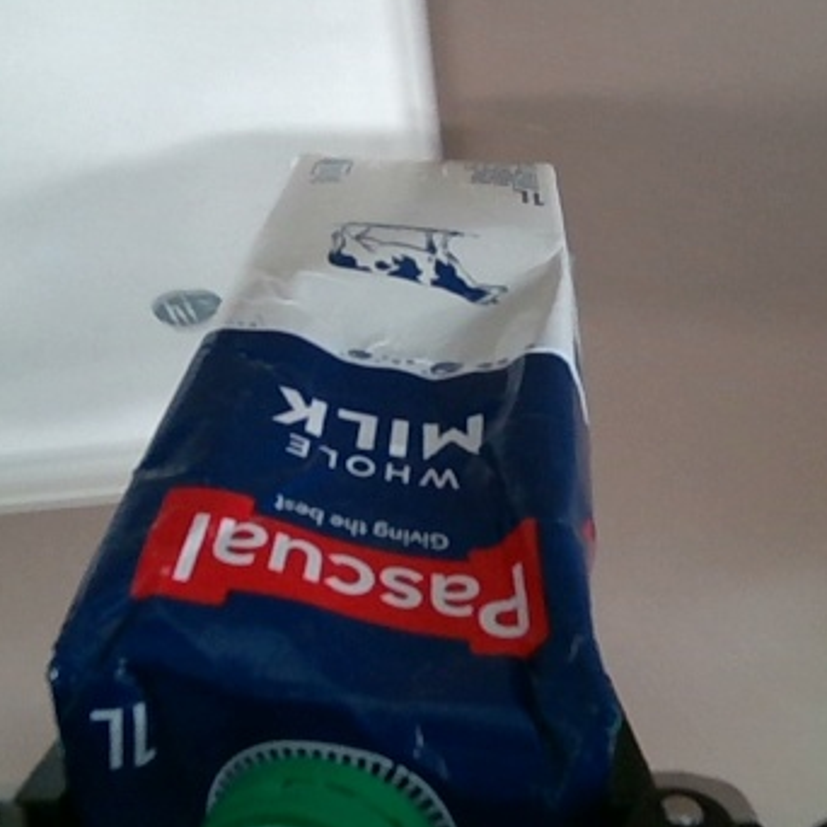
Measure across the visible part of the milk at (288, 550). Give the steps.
Physical span ≈ 6.5 cm
Edges: (100, 550), (591, 550)
Span in pixels = 591 - 100 = 491 px
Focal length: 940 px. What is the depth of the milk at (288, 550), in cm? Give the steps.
Depth = focal length * physical span / span in pixels = 940 * 6.5 / 491 = 12.4 cm
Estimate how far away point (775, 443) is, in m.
0.406
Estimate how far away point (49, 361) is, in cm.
37.4
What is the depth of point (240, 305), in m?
0.179
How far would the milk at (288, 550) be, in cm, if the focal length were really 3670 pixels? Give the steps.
Depth = focal length * physical span / span in pixels = 3670 * 6.5 / 491 = 48.6 cm
